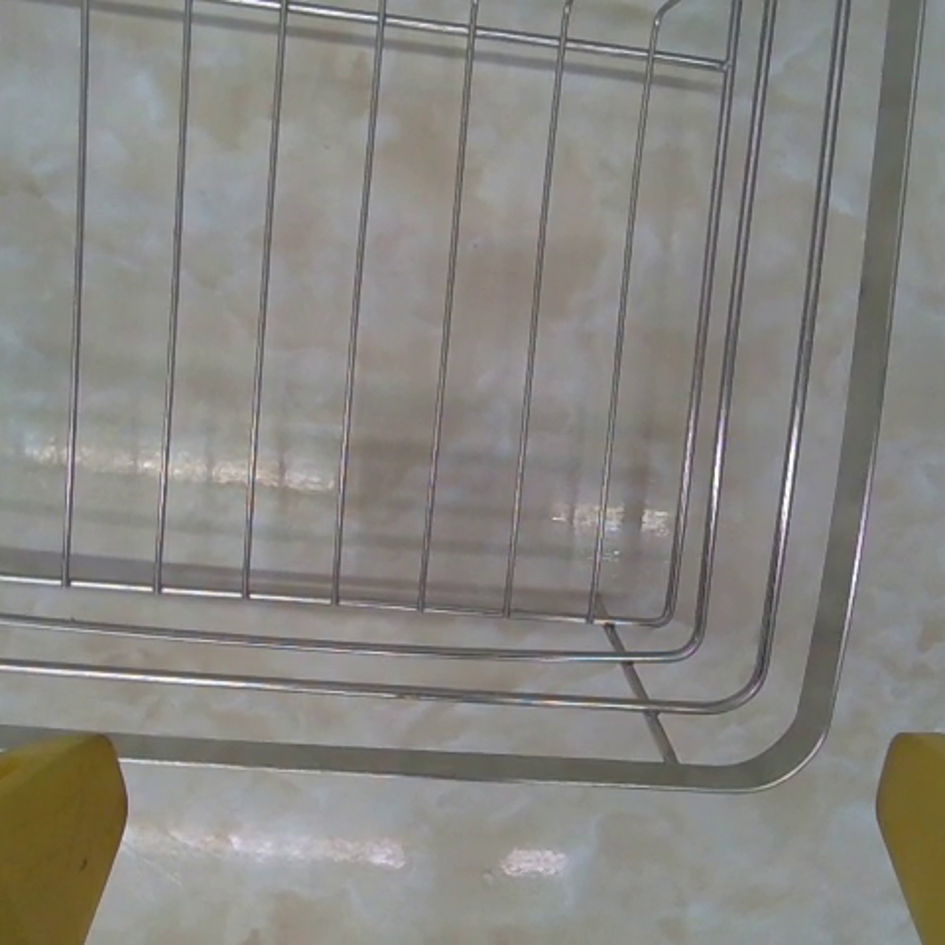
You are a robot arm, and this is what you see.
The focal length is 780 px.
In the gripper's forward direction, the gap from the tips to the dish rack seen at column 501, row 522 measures 189 mm.
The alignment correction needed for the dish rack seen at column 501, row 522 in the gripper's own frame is 1 mm right and 70 mm down.
